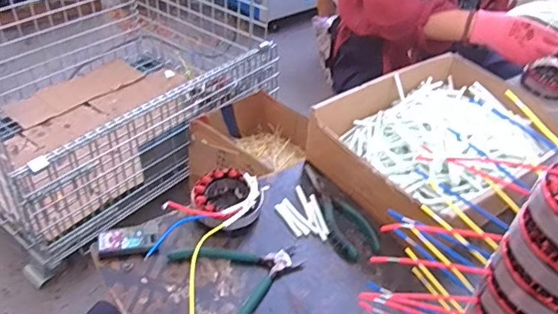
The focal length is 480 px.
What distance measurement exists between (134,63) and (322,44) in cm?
78.0

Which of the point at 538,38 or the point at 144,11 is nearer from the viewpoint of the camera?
the point at 538,38

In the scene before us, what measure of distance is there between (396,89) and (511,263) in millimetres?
429

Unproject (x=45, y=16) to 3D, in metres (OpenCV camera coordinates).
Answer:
(-0.717, -0.432, 1.491)

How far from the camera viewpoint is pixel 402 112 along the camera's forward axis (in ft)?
2.390

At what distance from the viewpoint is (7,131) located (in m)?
1.347

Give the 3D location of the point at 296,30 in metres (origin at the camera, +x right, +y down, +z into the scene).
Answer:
(0.077, -0.572, 2.180)

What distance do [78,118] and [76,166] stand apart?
482 millimetres

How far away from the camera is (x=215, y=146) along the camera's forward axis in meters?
1.166

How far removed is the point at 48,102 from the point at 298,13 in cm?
113.5

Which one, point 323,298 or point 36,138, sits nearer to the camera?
point 323,298

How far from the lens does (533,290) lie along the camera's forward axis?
1.128 ft

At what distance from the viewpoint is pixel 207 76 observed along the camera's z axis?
124.7cm

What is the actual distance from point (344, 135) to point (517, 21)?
0.412 m

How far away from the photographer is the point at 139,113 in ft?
3.641

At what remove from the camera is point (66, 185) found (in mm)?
1023

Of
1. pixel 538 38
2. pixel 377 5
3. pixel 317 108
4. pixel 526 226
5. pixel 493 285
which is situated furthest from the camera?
pixel 377 5

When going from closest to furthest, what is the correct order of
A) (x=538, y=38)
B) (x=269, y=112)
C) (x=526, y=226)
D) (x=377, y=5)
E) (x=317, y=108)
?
(x=526, y=226), (x=317, y=108), (x=538, y=38), (x=377, y=5), (x=269, y=112)

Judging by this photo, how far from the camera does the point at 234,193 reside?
0.649 metres

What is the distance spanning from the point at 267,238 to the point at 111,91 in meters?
1.149

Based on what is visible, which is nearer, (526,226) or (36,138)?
(526,226)

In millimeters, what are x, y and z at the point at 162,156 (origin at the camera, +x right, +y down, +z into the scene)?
(-289, -2, 1203)

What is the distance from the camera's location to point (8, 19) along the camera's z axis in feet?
4.629
